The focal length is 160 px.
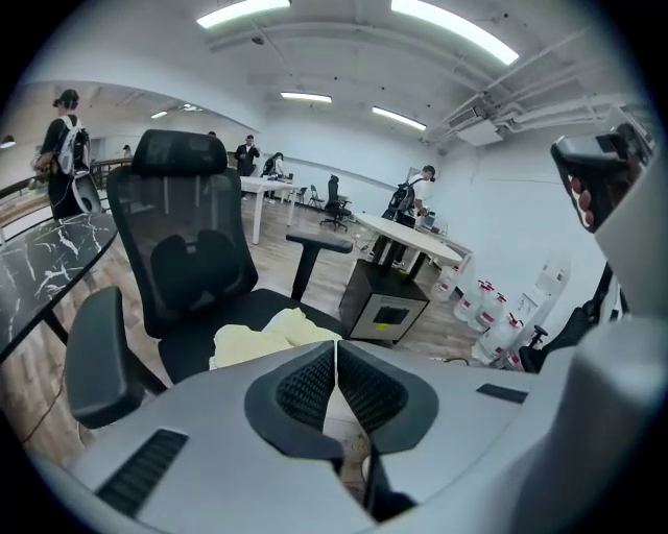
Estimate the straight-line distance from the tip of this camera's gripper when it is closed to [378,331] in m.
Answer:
1.14

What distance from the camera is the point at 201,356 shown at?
0.36 metres

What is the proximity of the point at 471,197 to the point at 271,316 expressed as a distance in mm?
4455

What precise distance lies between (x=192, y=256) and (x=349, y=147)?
593.5cm

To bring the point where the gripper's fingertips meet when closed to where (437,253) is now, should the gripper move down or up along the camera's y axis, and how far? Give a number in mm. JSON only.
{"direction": "up", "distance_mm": 113}

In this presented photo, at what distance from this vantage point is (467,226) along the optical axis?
2824 mm

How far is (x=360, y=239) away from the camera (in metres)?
3.81

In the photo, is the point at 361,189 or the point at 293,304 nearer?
the point at 293,304

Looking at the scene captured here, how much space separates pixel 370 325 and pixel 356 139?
5.90 metres

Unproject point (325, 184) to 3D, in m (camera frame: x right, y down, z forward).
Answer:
(-0.304, -2.938, 5.466)

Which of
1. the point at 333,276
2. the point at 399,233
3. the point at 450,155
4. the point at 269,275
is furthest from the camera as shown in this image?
the point at 450,155

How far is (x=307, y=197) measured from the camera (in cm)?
570.7

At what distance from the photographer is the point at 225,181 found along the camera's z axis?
22.18 inches

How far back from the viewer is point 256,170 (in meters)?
5.33

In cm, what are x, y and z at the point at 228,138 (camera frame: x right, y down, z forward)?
(-338.1, -402.7, 367.9)

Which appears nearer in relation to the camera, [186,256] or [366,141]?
[186,256]

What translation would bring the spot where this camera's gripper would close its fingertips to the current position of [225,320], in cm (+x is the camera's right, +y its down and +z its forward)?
(-41.2, 16.4, 39.7)

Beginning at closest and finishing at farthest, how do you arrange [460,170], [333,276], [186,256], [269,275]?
[186,256]
[269,275]
[333,276]
[460,170]

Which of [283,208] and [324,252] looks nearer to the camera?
[324,252]

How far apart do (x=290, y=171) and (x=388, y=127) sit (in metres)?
3.85

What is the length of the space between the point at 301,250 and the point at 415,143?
5.56m

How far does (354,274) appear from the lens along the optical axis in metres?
1.24

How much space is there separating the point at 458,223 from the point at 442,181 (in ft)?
7.13

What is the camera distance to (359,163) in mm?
4939

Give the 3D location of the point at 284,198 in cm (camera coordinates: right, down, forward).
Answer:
(-183.0, -242.0, 551.1)

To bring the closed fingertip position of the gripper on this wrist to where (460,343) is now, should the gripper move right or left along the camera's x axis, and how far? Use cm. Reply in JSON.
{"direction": "right", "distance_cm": 145.6}

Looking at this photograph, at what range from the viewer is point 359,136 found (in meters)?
4.49
